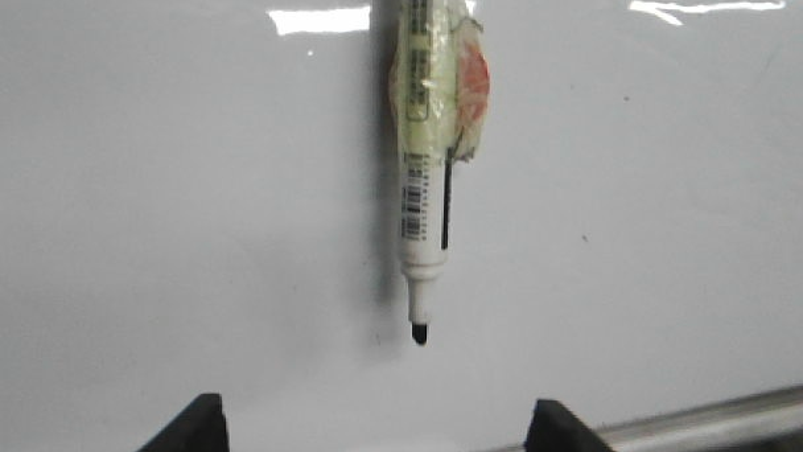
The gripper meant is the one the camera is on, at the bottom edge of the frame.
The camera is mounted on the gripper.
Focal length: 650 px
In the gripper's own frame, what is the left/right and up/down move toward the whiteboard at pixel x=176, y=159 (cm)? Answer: left 5.5 cm, up 3.4 cm
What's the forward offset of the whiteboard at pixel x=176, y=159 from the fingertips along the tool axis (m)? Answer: 0.082 m
